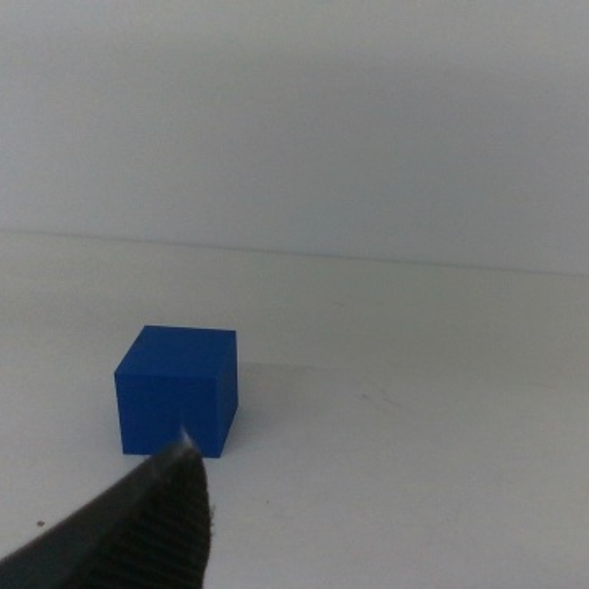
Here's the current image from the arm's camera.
Sideways distance, fingertips to the blue cube near (175, 373)? No need to be exact.
left by 12 centimetres
How far does the hand have to reach forward to get level with the blue cube near (175, 373)? No need to be exact.
23 centimetres
